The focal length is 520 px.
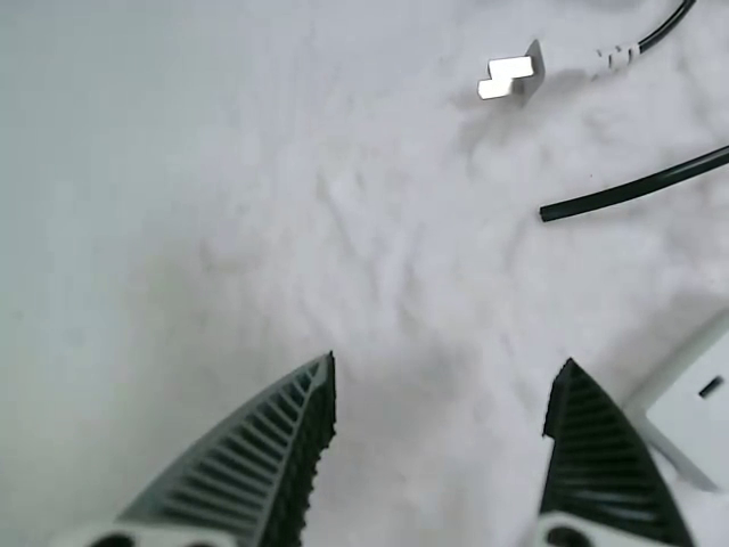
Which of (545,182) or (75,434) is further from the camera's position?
(75,434)

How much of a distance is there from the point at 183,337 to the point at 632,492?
0.140m

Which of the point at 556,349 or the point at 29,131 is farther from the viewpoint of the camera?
the point at 29,131

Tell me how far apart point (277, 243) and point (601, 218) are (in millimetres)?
102

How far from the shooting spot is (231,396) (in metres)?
0.168

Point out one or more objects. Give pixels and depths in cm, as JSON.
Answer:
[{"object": "socket block", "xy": [694, 399], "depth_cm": 13.1}]

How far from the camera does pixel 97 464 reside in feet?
0.577

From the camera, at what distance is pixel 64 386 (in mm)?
186

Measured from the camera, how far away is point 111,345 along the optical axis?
18.5 cm

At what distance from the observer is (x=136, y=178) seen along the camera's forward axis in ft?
0.651

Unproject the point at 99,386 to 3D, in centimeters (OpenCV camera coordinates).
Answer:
(-8.9, 4.2, 18.2)

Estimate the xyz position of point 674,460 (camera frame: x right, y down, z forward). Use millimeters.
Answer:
(82, 49, 131)

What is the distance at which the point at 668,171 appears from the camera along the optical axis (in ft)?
0.479

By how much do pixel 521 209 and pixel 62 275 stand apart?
6.58 inches

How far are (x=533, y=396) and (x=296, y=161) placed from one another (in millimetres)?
108

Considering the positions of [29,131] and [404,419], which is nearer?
[404,419]

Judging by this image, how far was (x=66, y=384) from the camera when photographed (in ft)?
0.610

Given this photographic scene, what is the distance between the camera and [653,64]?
15.7 centimetres
